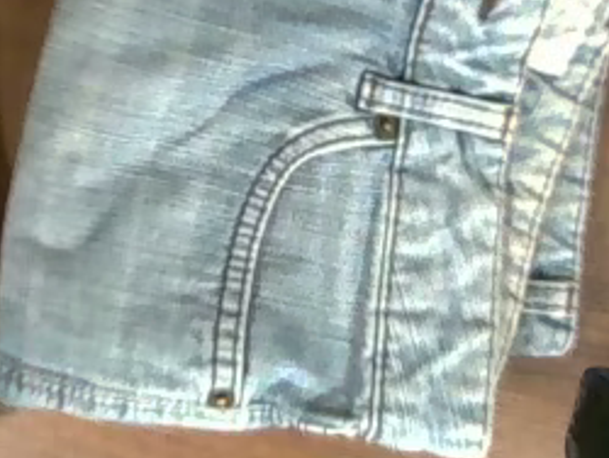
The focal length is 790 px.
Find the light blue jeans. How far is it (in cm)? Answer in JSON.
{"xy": [295, 218], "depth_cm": 27.6}
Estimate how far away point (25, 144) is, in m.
0.28
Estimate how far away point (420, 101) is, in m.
0.27
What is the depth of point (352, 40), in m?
0.27
